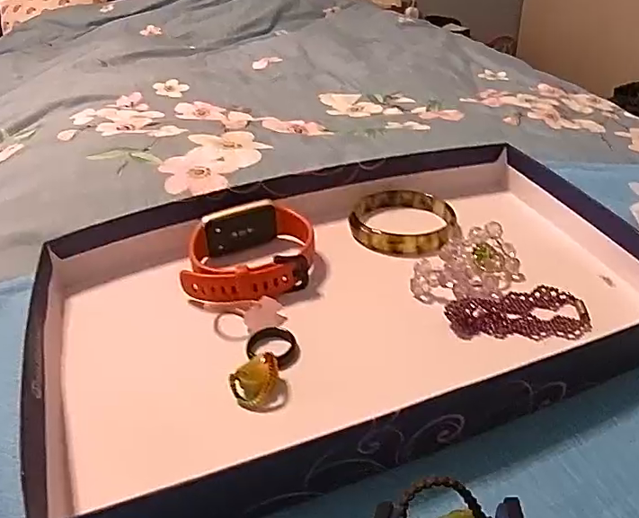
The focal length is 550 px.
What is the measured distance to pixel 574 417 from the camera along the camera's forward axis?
0.642ft

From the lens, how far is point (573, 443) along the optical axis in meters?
0.184

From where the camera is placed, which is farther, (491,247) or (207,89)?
(207,89)

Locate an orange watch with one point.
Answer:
(251,257)

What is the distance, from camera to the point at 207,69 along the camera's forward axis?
3.445 feet

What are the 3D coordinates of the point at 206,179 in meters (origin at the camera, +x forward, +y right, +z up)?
(0.529, -0.111, 0.079)

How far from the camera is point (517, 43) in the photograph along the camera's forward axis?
2.515m

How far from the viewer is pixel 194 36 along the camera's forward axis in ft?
4.804

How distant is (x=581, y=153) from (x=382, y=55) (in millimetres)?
611

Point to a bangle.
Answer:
(403,225)

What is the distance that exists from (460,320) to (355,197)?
12.1 centimetres

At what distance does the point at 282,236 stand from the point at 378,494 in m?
0.176

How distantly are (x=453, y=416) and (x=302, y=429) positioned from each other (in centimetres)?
5.8

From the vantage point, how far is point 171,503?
15.0cm

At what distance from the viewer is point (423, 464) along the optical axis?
183mm

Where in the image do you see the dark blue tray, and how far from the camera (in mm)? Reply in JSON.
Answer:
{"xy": [224, 517], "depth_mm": 162}

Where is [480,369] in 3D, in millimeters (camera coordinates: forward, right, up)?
(222, 67, -46)

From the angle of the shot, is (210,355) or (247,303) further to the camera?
(247,303)

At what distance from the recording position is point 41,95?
862 mm

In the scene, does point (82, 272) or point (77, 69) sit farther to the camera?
point (77, 69)
